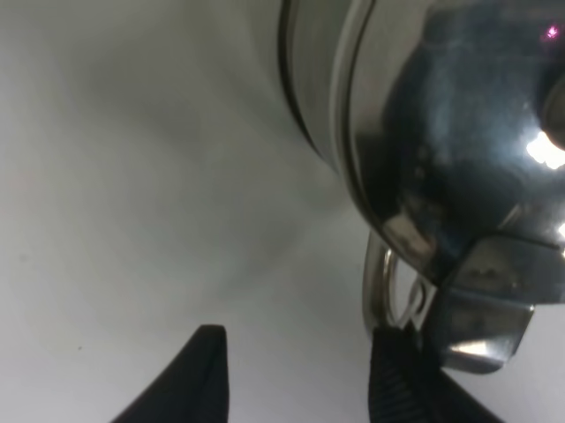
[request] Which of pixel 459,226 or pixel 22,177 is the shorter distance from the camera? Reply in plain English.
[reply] Pixel 459,226 is closer.
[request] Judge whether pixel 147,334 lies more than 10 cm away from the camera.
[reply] Yes.
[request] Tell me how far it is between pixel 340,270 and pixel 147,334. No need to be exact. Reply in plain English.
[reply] Looks like 8 cm.
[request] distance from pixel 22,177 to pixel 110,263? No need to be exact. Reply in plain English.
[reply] About 4 cm, straight-line.
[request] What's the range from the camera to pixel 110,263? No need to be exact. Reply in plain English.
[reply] I'd say 20 cm.
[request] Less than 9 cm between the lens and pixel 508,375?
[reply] No.
